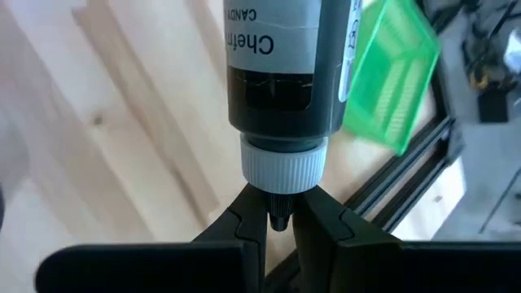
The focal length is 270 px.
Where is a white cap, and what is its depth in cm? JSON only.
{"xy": [282, 173], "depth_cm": 8.0}
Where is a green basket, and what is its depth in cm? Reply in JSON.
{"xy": [396, 47], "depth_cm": 33.5}
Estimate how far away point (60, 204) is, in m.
0.18
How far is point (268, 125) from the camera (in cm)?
7.2
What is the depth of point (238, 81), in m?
0.07
